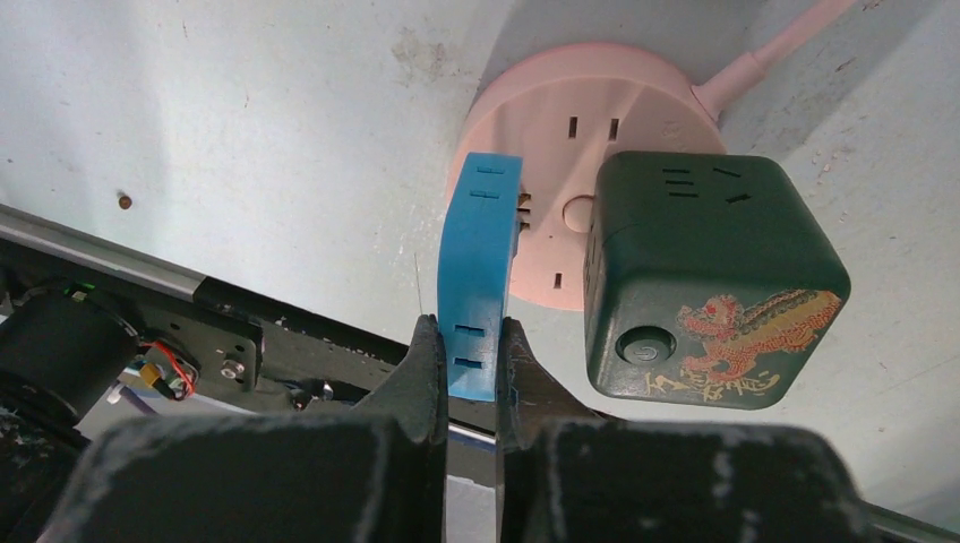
Q: If every pixel's x is replaced by image width minus x, does the dark green box-shaped adapter then sit to the right or left of the blue folding extension socket located at (481,226)?
A: left
Q: From the camera's view, the blue folding extension socket located at (481,226) is on which side of the dark green box-shaped adapter: left or right?
A: left
